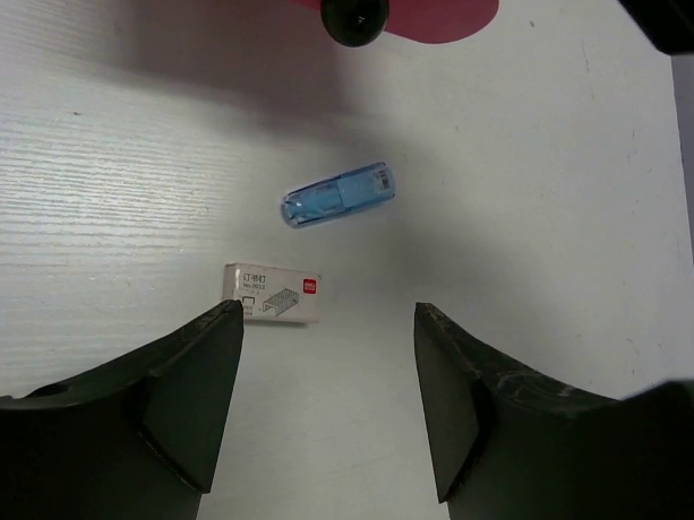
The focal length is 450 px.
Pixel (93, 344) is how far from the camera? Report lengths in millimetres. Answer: Maybe 207 millimetres.
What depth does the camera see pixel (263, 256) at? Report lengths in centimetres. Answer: The depth is 26.2 centimetres.
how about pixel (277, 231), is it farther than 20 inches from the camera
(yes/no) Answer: No
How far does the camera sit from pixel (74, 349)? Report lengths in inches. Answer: About 8.0 inches from the camera.
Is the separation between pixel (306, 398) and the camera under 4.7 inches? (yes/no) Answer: No
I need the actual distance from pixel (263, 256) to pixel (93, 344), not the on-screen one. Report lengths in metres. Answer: Roughly 0.099 metres in a straight line.
